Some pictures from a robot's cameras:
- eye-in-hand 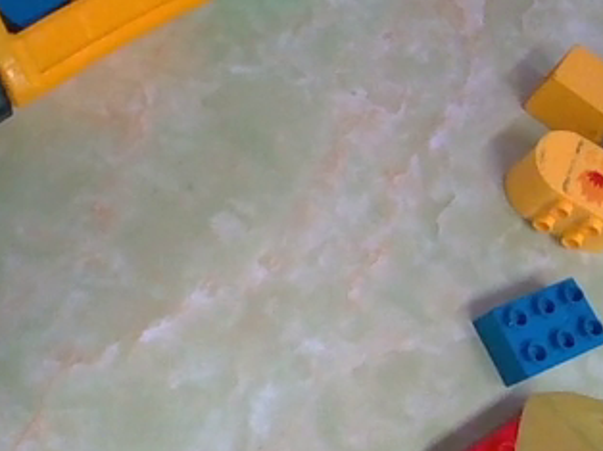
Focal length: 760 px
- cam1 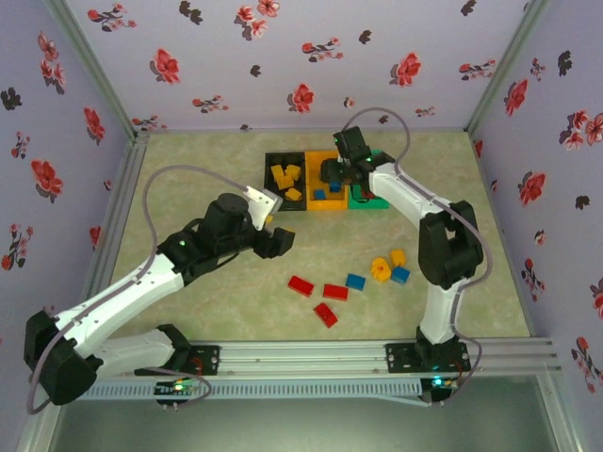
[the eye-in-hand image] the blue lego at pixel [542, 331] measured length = 2.0 inches
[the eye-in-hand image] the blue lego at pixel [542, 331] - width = 1.3 inches
